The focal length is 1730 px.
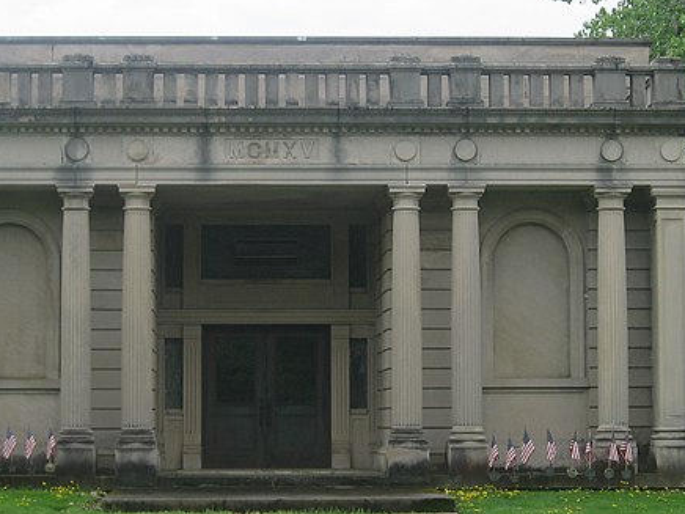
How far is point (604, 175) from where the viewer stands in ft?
98.1

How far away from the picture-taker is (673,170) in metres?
30.1

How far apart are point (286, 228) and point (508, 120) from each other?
5520mm

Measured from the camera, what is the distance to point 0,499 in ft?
87.0

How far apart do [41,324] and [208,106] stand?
491 centimetres

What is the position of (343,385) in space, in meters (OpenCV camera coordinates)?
(0.01, 2.45, 33.01)

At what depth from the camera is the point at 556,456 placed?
1206 inches

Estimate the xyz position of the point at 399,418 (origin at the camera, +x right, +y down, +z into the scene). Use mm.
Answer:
(969, 2740, 29468)

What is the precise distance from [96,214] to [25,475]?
491 centimetres

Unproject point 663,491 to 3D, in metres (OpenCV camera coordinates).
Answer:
(5.31, 3.87, 28.97)

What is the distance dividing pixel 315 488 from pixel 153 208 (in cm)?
611

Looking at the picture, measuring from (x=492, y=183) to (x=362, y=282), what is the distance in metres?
4.38

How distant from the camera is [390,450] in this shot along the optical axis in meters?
29.4

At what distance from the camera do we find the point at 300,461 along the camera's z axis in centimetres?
3299

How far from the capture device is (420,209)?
101ft

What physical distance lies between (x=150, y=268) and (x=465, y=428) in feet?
19.9

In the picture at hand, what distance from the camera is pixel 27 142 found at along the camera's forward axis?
2933 cm

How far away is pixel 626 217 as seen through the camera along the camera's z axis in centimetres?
3112
